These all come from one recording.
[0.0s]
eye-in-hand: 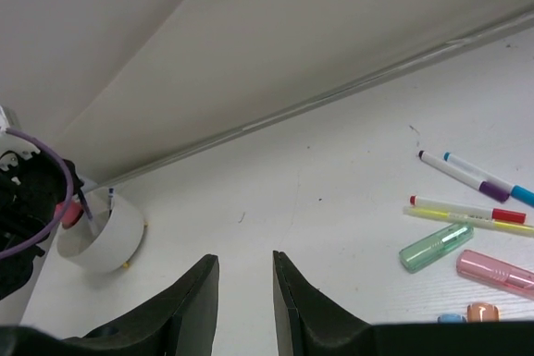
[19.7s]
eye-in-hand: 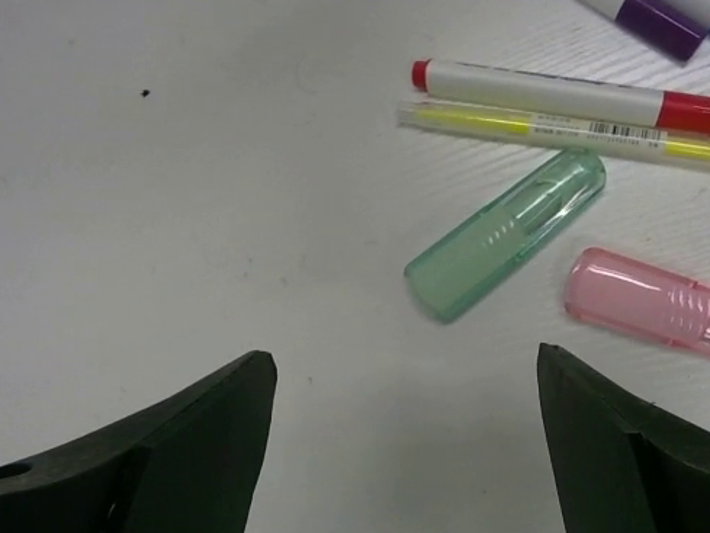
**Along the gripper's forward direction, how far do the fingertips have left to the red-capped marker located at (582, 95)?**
About 106 millimeters, forward only.

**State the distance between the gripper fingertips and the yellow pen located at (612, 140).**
About 121 millimeters straight-line.

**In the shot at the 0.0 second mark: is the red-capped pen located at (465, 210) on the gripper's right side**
yep

